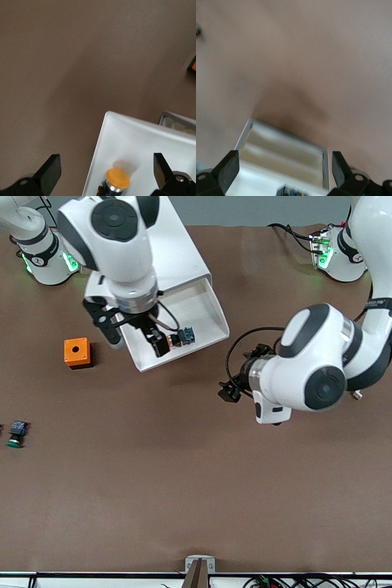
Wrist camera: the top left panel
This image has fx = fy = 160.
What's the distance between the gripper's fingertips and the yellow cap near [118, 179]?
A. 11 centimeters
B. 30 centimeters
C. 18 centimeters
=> A
